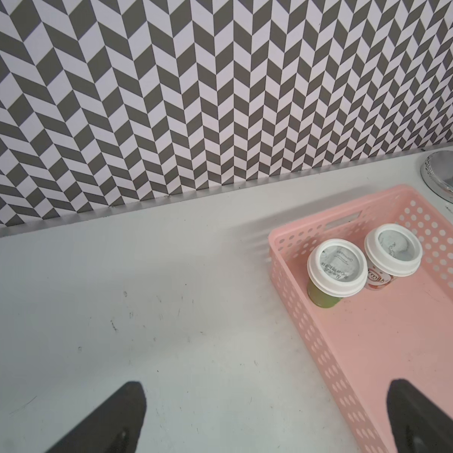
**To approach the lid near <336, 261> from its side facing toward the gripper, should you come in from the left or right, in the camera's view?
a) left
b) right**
a

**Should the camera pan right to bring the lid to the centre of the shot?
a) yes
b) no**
a

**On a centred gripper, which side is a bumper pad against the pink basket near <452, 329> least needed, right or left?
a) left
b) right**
a

